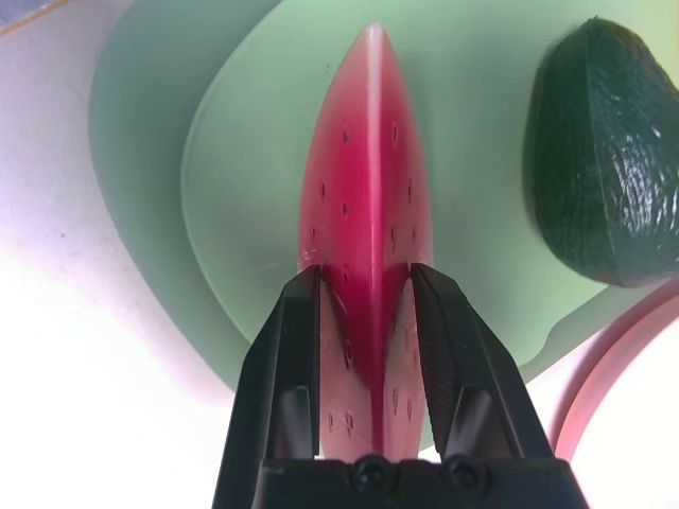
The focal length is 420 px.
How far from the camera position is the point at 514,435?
7.3cm

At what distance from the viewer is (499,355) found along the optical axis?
0.290 feet

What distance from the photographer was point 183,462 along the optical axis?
17.1 centimetres

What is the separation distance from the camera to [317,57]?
0.14 m

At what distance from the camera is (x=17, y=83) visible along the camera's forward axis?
12.0 cm

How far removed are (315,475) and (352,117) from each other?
3.41 inches

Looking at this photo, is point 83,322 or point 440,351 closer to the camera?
point 440,351

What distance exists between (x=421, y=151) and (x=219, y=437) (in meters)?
0.14

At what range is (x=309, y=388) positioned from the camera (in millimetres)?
79

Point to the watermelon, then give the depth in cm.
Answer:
(365, 211), 10.8 cm

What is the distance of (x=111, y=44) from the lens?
12.1 cm

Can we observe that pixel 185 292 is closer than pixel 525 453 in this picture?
No

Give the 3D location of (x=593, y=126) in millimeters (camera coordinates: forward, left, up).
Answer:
(137, -86, 42)

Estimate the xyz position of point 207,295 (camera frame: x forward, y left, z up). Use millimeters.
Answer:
(153, 46, -15)

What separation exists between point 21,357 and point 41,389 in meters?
0.01

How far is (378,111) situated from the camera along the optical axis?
107 millimetres

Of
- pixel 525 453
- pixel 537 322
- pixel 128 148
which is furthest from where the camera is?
pixel 537 322

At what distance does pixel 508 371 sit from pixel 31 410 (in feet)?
0.54
